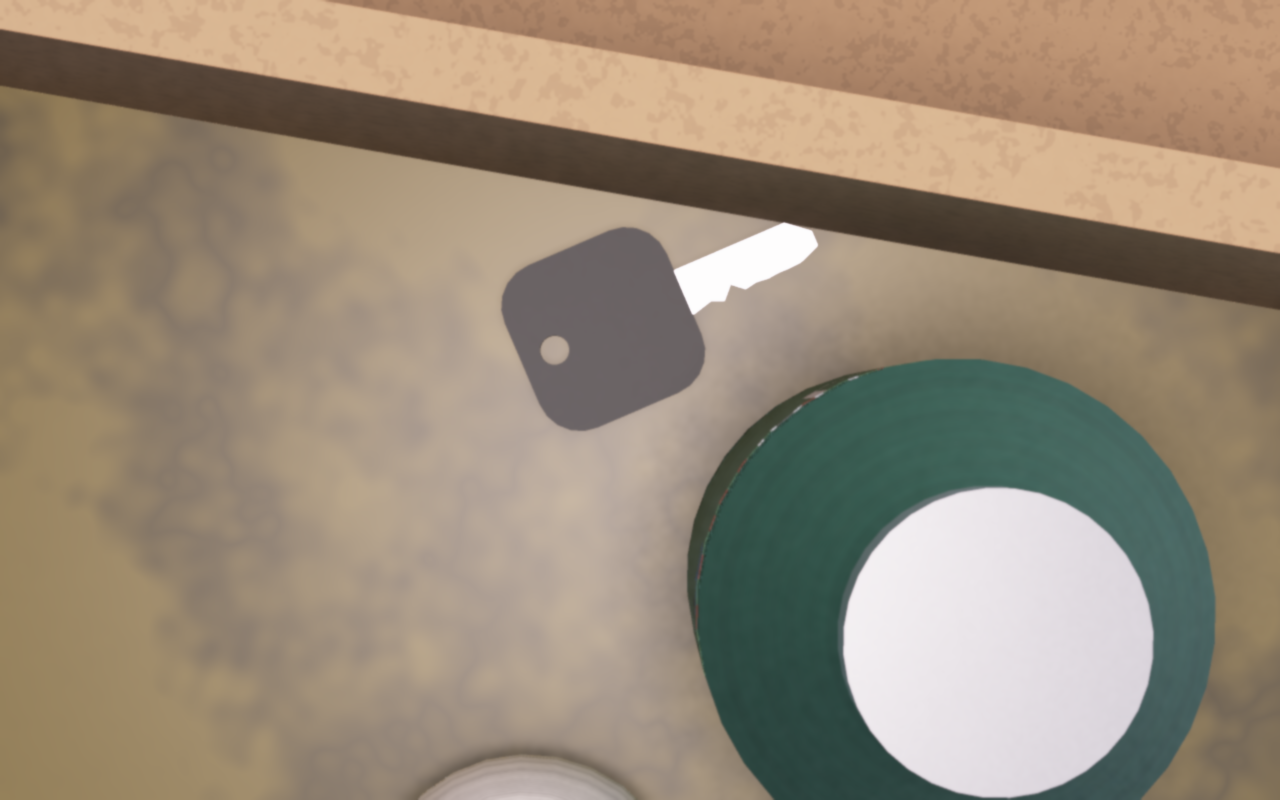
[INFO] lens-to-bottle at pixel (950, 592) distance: 40.7cm
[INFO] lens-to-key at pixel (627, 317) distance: 57.7cm
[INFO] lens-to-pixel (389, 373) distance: 58.0cm
